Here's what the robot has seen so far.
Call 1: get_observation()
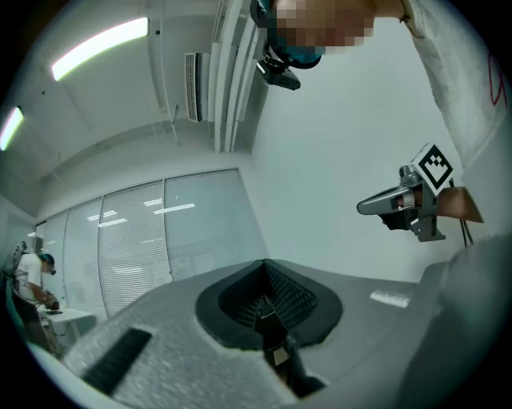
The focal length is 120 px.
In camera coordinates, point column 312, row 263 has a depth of 111.5 cm.
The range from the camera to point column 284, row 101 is 107.9 cm.
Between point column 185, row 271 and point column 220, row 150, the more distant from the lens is point column 220, row 150.
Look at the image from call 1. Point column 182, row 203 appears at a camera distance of 149.8 cm.
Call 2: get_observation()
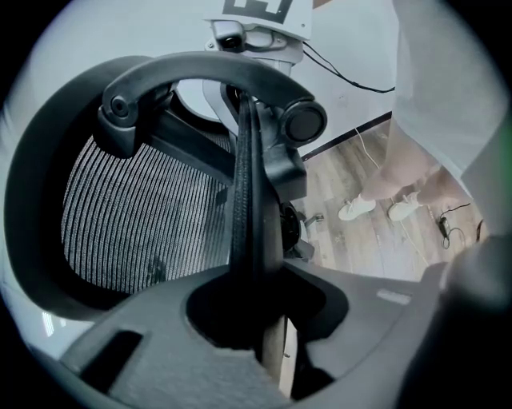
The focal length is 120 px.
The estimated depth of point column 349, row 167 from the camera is 90.4 cm.
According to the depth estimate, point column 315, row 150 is 113.6 cm from the camera.
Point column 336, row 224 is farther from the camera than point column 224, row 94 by 75.4 cm.
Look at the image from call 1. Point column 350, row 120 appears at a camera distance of 56.3 cm.
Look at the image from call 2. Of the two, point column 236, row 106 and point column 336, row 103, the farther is point column 336, row 103.
